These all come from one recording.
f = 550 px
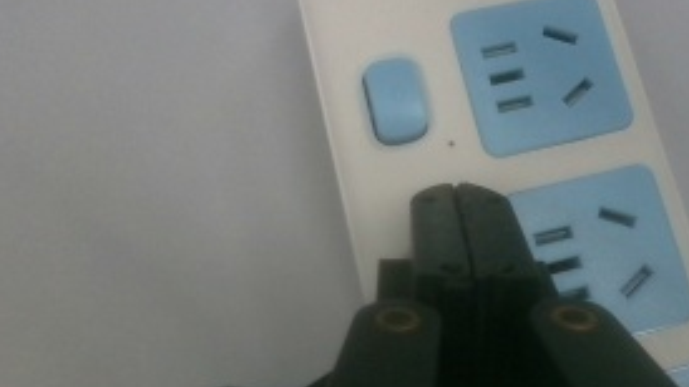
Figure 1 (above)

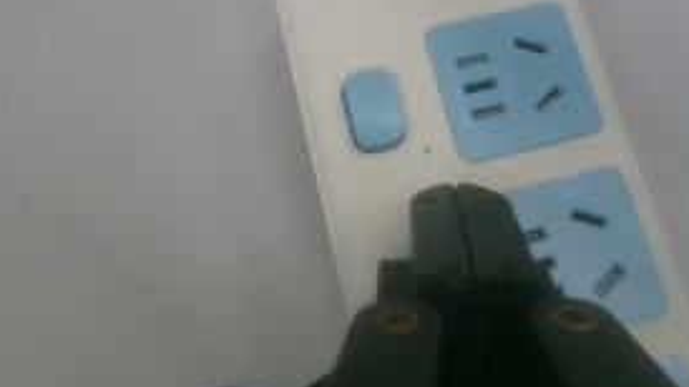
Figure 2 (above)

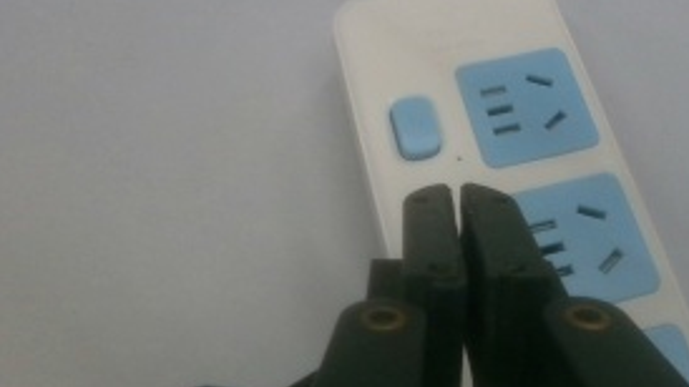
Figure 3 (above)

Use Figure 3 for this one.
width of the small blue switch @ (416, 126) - 1.1 cm
